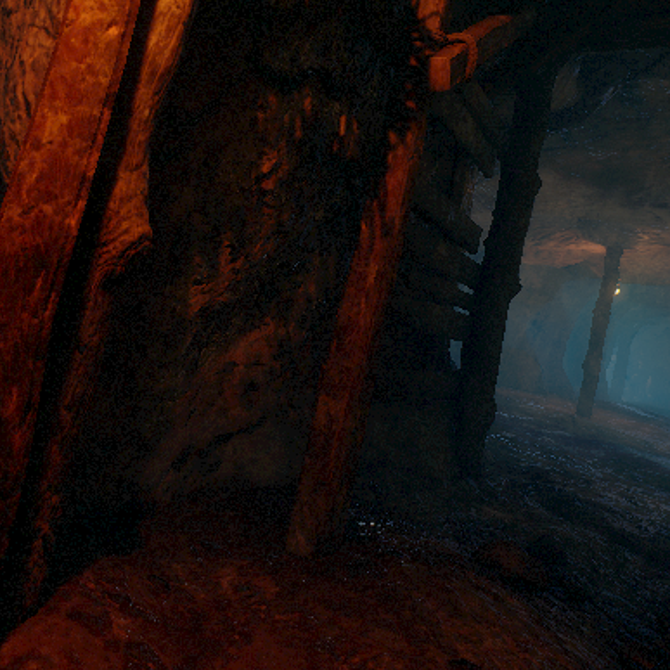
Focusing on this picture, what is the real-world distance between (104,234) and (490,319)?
4.18 meters

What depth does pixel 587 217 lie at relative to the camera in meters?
12.8

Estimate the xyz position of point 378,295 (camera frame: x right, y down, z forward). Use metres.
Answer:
(0.23, -0.24, 3.16)

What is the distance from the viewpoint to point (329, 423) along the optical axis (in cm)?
318

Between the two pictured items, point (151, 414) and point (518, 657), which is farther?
point (151, 414)

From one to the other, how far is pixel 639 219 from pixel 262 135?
11.7m

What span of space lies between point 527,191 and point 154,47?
14.0 feet

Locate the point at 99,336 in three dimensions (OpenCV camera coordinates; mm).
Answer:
(-827, 1, 1872)

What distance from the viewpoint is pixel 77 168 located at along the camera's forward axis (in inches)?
60.4

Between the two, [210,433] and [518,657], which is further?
[210,433]

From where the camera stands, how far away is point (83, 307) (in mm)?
1790

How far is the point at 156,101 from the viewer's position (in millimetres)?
1811

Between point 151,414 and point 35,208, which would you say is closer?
point 35,208

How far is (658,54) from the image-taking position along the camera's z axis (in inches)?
252

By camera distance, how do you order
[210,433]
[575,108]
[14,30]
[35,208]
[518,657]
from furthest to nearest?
[575,108] > [210,433] > [14,30] > [518,657] > [35,208]

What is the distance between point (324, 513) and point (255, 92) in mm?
2249

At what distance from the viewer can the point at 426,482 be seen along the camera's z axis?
493 cm

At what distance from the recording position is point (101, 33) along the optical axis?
1.52 meters

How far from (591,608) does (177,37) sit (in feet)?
12.7

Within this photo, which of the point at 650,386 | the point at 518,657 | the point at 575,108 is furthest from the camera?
the point at 650,386

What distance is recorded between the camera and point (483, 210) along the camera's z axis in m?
14.2

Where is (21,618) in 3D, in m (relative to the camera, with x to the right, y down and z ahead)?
(-1.06, 0.94, 1.91)

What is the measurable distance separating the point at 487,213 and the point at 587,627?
1215 centimetres
